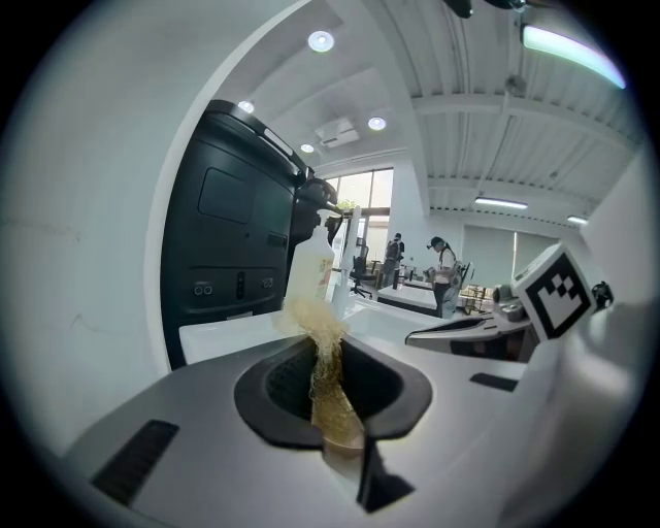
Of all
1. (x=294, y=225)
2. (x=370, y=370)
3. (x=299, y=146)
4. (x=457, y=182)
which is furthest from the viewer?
(x=299, y=146)

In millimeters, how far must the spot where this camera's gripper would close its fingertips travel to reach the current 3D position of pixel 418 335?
109

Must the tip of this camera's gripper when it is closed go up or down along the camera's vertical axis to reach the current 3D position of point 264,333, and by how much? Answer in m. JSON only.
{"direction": "down", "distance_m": 0.114}

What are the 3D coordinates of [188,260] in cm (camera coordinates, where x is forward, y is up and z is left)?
(29.8, -0.3, 33.5)

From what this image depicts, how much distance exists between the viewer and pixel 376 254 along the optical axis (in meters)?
5.309

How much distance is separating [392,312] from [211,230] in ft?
2.303

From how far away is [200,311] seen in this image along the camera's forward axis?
1.073 ft

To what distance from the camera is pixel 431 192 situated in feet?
11.137

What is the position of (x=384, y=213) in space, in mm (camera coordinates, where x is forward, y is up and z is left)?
(5248, 1627, -2004)

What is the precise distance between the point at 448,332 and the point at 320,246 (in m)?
0.276

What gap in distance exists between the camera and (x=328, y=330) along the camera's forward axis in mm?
89

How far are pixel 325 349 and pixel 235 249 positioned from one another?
0.425 m

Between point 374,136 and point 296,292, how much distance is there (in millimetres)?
5766

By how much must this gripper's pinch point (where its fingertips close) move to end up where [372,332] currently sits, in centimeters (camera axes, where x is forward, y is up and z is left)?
(50.9, -26.4, -18.5)

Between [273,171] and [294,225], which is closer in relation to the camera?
[273,171]

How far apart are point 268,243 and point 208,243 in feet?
0.689

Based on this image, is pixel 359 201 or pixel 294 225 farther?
pixel 359 201

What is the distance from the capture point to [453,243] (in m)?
3.957

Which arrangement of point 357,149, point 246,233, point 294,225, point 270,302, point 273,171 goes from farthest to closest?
point 357,149
point 294,225
point 270,302
point 273,171
point 246,233

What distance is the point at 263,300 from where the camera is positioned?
1.728ft

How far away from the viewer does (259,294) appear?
50.9 centimetres

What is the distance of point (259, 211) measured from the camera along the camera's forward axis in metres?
0.464

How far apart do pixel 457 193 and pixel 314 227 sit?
4173 millimetres

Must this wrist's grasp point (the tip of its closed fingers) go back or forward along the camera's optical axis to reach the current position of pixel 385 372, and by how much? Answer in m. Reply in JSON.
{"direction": "back", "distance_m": 0.051}

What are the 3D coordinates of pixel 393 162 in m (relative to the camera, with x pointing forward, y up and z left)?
(4.707, 3.420, -2.300)

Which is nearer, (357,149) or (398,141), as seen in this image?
(398,141)

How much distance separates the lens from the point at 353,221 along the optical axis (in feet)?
1.142
